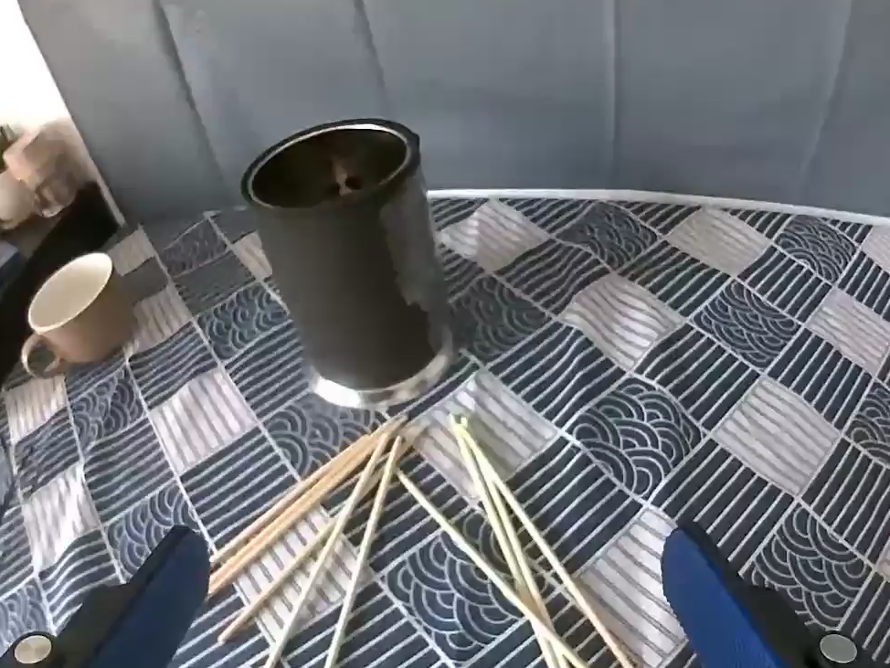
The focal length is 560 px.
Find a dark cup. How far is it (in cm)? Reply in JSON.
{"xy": [340, 204], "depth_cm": 27.8}
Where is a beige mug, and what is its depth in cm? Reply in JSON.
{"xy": [87, 307], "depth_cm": 41.8}
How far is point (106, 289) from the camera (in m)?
0.434
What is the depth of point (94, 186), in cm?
58.5
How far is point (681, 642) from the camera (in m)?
0.259
